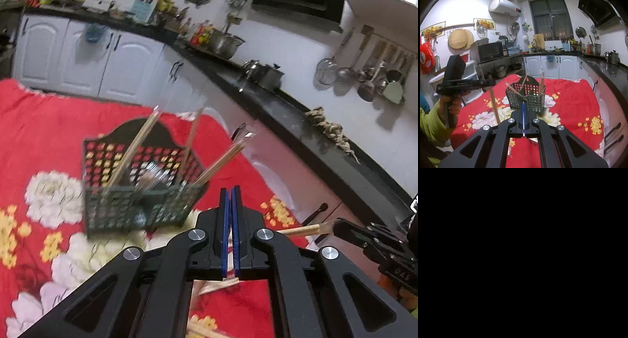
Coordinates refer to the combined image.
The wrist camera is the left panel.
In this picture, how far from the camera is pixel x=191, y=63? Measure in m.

about 1.025 m

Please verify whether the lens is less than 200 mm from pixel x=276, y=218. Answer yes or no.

no

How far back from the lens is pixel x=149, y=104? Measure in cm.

about 157.0 cm

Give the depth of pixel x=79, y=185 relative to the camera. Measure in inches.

about 11.9 in

